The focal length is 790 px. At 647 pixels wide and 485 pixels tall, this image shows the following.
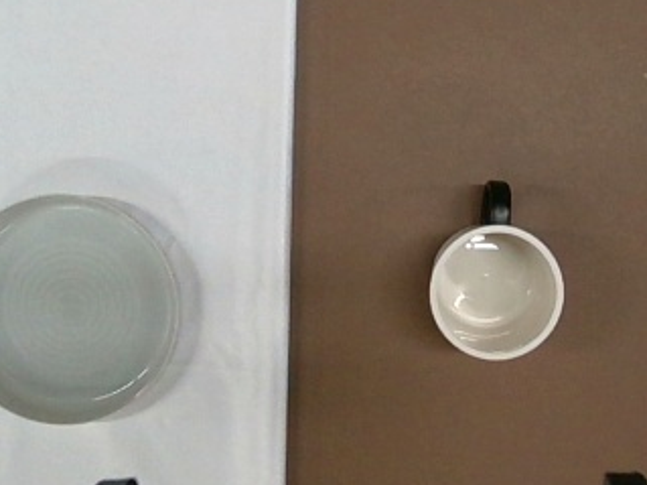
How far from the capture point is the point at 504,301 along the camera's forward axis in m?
0.621

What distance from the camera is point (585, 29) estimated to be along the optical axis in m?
0.600

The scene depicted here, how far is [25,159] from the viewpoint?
662mm

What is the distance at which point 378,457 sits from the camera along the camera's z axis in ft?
2.131

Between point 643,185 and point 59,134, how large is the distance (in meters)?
0.472

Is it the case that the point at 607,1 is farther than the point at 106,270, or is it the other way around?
the point at 106,270

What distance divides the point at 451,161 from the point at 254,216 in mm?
164

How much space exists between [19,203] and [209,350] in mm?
193

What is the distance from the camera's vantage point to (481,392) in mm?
635

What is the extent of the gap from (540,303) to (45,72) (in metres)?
0.433

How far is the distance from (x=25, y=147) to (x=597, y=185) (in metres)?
0.461

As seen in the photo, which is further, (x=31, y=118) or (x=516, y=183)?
(x=31, y=118)

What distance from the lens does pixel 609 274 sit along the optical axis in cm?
61.4

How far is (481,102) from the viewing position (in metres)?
0.615

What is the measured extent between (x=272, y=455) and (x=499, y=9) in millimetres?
405

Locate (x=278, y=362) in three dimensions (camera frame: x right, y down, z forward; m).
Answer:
(-0.034, 0.096, 0.652)

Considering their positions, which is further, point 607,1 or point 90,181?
point 90,181

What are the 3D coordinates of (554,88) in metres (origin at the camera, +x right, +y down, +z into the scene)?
(0.185, -0.123, 0.607)

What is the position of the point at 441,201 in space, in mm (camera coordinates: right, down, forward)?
(95, -33, 626)

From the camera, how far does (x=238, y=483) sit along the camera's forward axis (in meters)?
0.664

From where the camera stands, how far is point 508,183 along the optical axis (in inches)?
24.37
